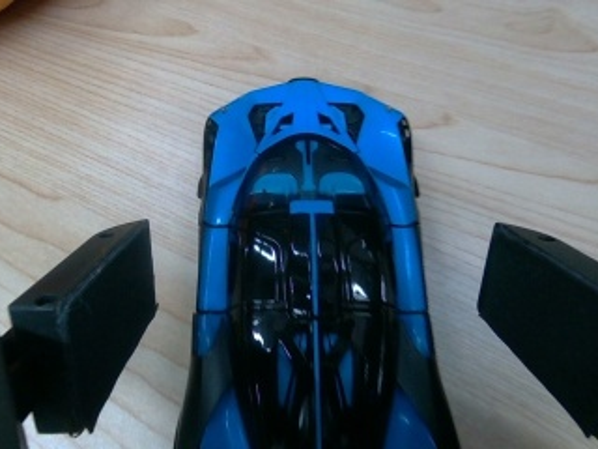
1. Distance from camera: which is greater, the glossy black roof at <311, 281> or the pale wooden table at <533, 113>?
The pale wooden table.
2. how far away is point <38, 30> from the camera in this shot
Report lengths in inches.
7.0in.
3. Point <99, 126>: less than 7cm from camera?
No.
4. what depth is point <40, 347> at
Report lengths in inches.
2.4in.
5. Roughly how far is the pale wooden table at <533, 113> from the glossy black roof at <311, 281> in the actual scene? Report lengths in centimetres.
13.1cm.
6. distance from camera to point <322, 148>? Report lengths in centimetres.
12.5cm.
